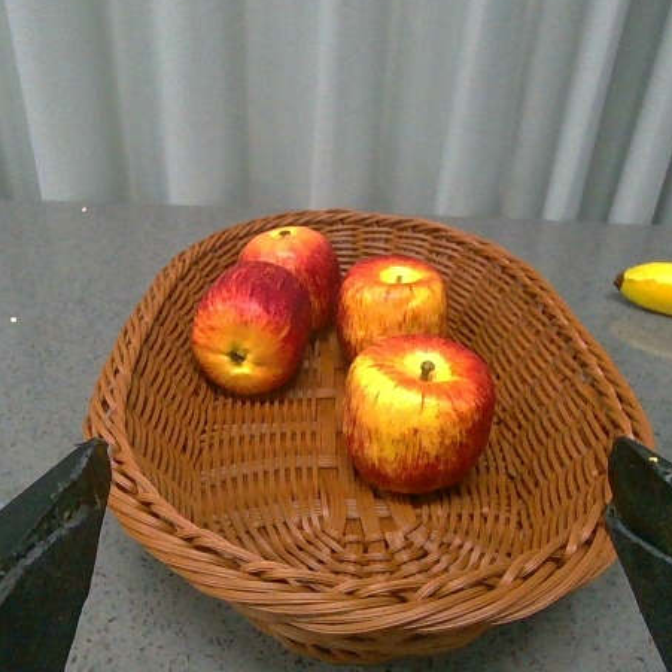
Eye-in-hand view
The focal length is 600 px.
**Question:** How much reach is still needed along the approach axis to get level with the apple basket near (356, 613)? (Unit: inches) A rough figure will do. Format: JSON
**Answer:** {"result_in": 1}

